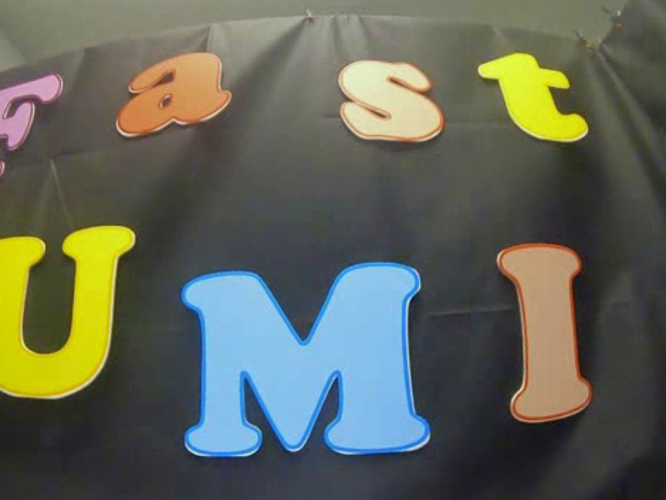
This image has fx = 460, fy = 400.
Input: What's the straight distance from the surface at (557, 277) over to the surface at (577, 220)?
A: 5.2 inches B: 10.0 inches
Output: A
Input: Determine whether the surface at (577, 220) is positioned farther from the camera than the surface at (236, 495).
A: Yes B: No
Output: A
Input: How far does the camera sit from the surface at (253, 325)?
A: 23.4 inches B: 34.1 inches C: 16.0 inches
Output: A
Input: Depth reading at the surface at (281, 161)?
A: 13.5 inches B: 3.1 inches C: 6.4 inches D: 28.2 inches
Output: D
